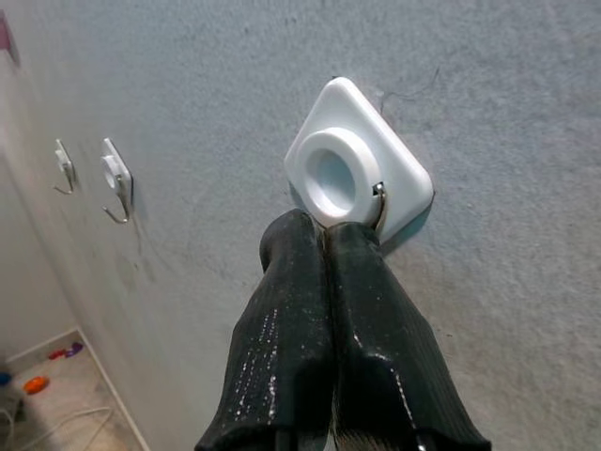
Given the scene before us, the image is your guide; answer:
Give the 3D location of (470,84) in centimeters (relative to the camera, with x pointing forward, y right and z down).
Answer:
(9.0, 4.0, -3.2)

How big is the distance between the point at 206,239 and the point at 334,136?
0.514ft

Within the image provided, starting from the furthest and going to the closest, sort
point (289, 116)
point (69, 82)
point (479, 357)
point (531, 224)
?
point (69, 82), point (289, 116), point (479, 357), point (531, 224)

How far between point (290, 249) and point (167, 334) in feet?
1.289

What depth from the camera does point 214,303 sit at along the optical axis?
279 millimetres

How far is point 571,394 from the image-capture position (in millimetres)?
99

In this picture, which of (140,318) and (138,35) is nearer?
(138,35)

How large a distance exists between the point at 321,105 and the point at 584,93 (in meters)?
0.070

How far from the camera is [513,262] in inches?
3.83

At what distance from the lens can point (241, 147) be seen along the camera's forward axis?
0.582ft

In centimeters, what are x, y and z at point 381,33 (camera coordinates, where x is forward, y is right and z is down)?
(10.3, 2.2, -5.1)

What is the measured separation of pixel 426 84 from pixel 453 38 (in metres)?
0.012

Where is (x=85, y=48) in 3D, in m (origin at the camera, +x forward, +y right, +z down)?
(0.310, -0.176, -0.141)

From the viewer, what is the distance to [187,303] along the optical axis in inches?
13.04

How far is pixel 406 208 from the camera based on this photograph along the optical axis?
11.1cm

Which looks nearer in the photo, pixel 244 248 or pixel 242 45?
pixel 242 45

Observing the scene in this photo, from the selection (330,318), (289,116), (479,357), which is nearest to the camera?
(330,318)

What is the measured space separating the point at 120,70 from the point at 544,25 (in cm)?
26.7

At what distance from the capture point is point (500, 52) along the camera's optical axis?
83 mm

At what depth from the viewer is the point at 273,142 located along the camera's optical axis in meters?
0.157

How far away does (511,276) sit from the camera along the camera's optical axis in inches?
3.89

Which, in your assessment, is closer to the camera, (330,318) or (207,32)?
(330,318)

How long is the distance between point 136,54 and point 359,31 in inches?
7.16
